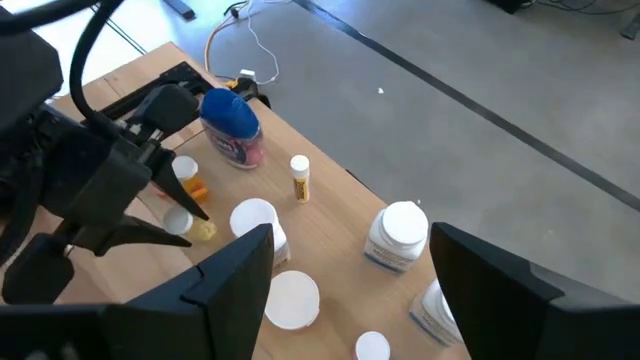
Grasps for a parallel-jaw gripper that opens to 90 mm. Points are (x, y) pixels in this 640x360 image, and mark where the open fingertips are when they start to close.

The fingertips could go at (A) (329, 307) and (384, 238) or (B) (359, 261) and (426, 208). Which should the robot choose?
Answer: B

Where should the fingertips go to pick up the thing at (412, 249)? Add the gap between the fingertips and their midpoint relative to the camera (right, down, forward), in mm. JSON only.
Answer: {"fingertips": [[362, 218], [430, 259]], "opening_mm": 70, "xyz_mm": [63, 53, 293]}

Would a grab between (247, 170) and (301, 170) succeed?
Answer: No

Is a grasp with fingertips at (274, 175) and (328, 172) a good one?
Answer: Yes

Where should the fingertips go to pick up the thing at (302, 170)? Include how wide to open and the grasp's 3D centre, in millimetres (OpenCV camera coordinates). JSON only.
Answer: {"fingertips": [[283, 180], [320, 176]], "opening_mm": 39, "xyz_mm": [-26, -1, 338]}

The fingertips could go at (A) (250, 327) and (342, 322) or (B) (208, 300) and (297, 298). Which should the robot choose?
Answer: A

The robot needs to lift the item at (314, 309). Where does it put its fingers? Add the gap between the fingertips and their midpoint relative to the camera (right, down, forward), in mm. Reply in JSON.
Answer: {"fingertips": [[266, 299], [330, 311]], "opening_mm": 57, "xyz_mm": [-24, 109, 279]}

